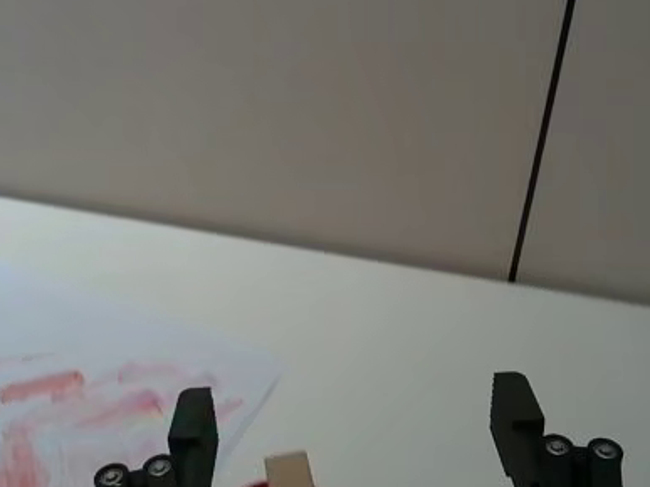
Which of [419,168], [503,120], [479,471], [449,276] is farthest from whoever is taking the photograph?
[449,276]

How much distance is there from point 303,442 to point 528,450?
7.72 inches

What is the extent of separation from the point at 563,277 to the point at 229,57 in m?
0.25

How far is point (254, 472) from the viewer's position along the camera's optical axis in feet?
1.05

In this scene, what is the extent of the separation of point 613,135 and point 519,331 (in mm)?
124

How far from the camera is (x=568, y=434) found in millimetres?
336

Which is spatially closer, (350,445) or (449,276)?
(350,445)

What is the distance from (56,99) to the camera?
450 millimetres

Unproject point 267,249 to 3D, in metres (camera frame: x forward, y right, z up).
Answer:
(0.456, -0.039, -0.004)

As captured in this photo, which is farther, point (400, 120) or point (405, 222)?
point (405, 222)

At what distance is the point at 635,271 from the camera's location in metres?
0.40

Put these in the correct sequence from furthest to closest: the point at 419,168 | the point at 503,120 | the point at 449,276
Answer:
the point at 449,276 > the point at 419,168 > the point at 503,120

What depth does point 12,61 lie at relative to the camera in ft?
1.45

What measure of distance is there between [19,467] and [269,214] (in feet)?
0.71

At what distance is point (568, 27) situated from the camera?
0.33m

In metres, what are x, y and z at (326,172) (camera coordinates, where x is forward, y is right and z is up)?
(0.422, 0.001, 0.046)

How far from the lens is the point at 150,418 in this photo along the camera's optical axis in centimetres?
34.2

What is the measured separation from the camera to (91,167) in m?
0.48

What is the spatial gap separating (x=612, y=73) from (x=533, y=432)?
0.24 meters

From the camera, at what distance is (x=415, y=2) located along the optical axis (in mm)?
340

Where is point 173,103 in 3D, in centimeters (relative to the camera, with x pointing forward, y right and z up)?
(42.5, -9.7, 9.0)

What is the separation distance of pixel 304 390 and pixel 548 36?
22.4cm

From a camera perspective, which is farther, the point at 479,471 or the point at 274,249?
the point at 274,249
